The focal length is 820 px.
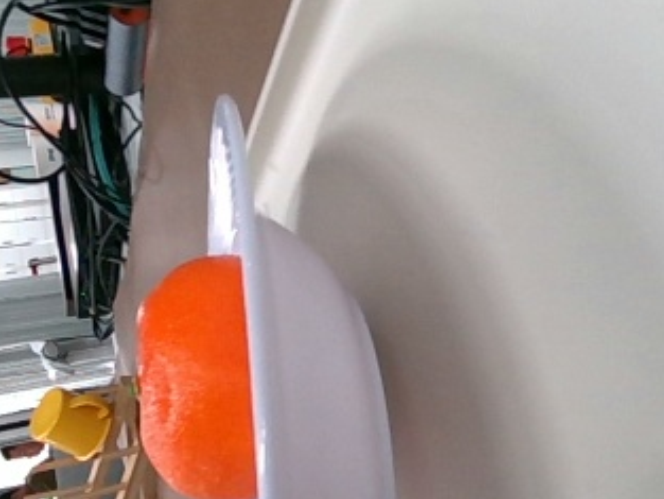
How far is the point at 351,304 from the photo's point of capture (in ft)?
0.647

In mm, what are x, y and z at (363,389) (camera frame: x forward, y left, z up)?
(179, -7, -31)

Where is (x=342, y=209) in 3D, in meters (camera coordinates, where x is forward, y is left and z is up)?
(0.270, -0.004, 0.013)

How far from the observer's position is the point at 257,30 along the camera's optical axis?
1.152ft

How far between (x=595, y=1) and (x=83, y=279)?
1.028 meters

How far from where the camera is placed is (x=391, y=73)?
0.735 feet

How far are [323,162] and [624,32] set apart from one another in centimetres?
15.1

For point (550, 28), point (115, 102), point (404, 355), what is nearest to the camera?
point (550, 28)

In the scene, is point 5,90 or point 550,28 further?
point 5,90

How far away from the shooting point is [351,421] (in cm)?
17.3

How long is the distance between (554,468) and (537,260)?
1.76 inches

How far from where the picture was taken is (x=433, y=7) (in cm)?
19.8

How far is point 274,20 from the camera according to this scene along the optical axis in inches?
12.91

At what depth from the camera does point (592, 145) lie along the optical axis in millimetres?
150

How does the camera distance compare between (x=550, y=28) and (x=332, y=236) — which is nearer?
(x=550, y=28)

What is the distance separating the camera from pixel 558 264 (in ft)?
0.538

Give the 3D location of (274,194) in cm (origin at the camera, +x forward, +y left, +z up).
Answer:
(33.6, 2.3, 2.2)

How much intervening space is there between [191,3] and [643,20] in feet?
1.195

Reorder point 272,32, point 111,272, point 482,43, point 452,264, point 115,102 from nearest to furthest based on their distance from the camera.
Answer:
point 482,43
point 452,264
point 272,32
point 115,102
point 111,272

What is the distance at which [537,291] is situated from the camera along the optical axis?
17.3 centimetres

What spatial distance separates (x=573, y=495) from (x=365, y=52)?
13.4 centimetres

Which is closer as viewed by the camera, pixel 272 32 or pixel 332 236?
pixel 332 236

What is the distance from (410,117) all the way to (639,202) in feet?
0.285
